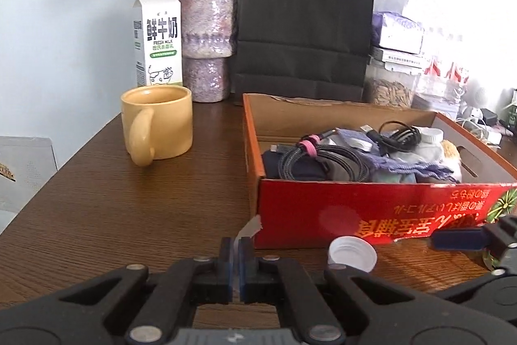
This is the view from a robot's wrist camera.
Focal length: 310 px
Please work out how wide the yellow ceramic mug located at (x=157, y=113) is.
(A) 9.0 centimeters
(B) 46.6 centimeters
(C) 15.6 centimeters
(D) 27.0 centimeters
A

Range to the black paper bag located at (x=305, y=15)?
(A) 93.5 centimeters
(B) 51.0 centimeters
B

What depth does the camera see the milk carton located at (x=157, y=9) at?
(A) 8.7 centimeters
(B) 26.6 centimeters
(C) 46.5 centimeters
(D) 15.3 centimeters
C

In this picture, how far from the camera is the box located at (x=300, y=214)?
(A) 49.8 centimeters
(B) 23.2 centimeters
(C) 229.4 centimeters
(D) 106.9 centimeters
B

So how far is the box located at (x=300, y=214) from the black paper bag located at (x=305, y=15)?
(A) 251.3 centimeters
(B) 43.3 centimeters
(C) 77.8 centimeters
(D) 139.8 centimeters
B

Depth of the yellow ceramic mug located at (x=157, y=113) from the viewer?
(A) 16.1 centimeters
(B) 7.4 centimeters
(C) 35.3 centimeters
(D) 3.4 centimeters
C

